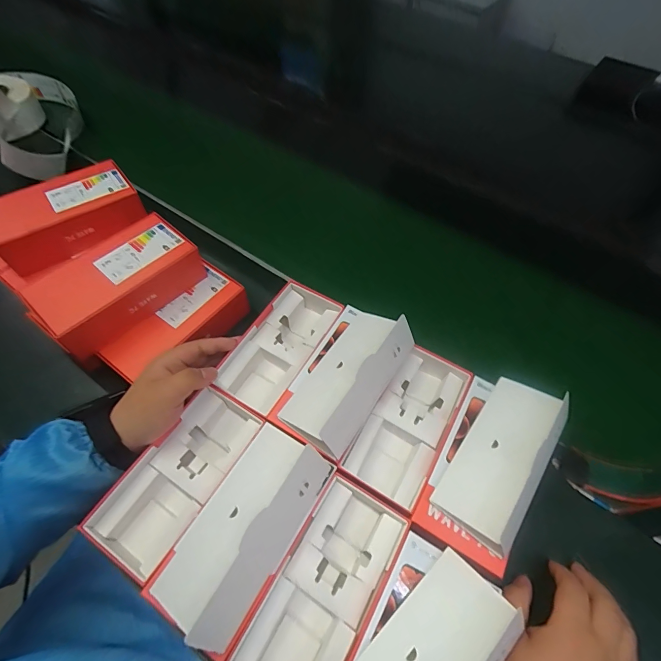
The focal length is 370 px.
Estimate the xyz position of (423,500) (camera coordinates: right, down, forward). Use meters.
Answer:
(0.092, 0.167, 0.366)

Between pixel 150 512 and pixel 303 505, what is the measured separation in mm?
176

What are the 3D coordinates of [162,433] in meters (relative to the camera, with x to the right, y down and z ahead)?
(-0.175, 0.107, 0.386)

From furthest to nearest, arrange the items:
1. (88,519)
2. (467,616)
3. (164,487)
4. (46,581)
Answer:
(46,581), (164,487), (88,519), (467,616)

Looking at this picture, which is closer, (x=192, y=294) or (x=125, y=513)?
(x=125, y=513)

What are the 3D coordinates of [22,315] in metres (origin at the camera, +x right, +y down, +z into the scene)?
(-0.557, -0.026, 0.671)

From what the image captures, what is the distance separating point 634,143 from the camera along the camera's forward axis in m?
1.000

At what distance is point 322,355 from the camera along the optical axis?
0.446 metres

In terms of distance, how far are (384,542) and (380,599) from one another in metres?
0.049

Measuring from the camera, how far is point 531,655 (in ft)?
1.011

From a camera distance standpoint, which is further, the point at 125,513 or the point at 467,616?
the point at 125,513

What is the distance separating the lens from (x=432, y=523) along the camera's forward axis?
0.354m

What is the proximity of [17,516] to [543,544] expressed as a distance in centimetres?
52.0

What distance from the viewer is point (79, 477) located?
34.7 centimetres

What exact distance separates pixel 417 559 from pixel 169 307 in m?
0.398

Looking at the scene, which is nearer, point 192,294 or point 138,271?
point 138,271

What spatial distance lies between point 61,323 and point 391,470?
390 mm

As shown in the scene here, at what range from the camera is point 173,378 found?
0.386 meters

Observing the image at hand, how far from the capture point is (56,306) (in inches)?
15.73

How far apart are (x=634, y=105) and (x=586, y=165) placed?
0.161 meters

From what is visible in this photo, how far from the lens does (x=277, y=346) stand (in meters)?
0.471

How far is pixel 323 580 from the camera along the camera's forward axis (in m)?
0.340

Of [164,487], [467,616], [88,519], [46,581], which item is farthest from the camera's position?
[46,581]
